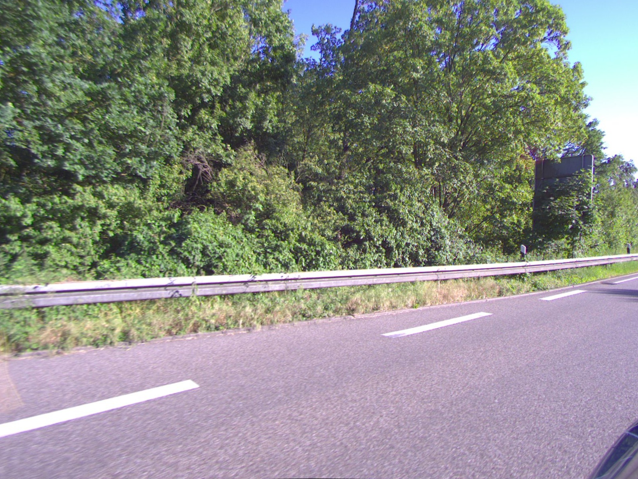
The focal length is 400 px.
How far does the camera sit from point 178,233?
813 cm

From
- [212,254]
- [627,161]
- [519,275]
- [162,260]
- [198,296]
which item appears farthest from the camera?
[627,161]

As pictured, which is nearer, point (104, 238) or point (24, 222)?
point (24, 222)

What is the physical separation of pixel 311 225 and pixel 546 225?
1084 centimetres

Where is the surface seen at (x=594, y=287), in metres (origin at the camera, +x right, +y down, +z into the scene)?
(8.17, 1.39, 11.76)

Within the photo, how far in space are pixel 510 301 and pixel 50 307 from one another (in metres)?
8.99

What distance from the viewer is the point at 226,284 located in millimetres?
6673

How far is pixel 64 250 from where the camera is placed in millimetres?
8034

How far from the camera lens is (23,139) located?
1115 centimetres

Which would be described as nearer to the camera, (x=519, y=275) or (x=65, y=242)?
(x=65, y=242)

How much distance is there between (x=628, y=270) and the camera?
55.3 feet

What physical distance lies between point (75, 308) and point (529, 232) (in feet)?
54.2

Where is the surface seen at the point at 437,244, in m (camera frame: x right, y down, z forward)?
(3.83, 0.17, 12.87)

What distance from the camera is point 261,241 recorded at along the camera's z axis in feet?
30.5

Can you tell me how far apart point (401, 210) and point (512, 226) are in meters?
6.83

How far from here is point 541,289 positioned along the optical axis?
36.0 ft

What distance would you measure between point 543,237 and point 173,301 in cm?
1400

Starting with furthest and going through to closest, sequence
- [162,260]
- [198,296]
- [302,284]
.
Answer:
1. [162,260]
2. [302,284]
3. [198,296]

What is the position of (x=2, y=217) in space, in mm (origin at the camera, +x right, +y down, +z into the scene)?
(-6891, -462, 8617)

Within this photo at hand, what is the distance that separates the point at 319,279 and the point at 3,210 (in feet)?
20.9

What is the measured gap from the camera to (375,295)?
25.4 feet

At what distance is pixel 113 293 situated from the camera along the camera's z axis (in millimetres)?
5805

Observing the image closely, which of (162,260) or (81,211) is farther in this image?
(81,211)
